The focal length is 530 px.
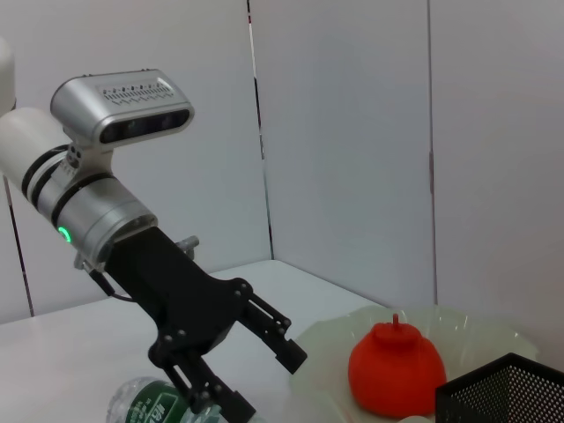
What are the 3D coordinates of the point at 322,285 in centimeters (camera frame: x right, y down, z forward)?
(5.3, 11.2, 81.3)

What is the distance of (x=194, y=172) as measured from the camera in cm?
89.0

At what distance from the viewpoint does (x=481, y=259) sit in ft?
1.822

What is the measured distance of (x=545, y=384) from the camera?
327 millimetres

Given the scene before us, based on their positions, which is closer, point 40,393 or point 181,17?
point 40,393

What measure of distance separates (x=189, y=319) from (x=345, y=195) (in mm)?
435

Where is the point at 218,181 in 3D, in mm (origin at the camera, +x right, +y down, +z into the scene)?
(-119, -54, 912)

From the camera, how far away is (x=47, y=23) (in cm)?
75.6

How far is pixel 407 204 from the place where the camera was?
0.639 m

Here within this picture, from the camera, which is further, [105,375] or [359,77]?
[359,77]

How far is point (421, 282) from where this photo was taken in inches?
25.31

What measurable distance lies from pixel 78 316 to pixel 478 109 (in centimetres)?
60.4

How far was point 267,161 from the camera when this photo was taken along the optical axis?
93.7 cm

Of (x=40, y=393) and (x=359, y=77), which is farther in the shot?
(x=359, y=77)

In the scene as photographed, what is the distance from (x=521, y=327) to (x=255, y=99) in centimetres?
57.4

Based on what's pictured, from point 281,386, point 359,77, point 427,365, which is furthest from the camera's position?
point 359,77

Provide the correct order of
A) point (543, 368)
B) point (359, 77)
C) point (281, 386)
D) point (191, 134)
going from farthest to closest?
point (191, 134) → point (359, 77) → point (281, 386) → point (543, 368)

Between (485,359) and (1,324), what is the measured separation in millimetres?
651

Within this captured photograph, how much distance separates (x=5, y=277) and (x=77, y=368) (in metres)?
0.260

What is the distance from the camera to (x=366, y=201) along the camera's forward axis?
70.8 cm

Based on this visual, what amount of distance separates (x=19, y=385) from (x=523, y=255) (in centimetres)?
54.2

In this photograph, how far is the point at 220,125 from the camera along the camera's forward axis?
0.898m

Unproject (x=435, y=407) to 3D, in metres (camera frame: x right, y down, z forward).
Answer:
(0.085, 0.112, 0.308)
